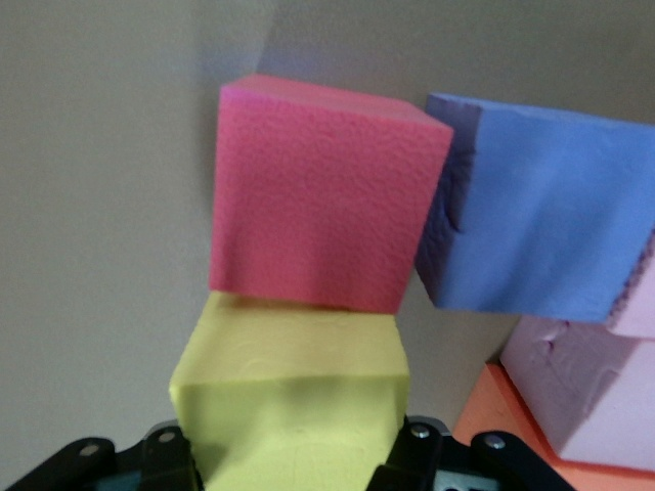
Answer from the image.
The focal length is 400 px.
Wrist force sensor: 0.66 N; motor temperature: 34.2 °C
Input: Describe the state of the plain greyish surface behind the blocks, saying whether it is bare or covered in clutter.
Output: Mostly bare
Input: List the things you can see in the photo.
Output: There are foam blocks in dark pink, yellow, blue, pale purple-pink and orange on a plain greyish surface, along with black gripper fingers.
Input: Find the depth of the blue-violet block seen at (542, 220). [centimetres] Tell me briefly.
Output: Measured from the camera, the blue-violet block seen at (542, 220) is 11.1 cm away.
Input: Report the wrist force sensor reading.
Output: The wrist force sensor reads 0.66 N.
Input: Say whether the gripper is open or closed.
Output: The gripper is open, with its fingers spread apart.
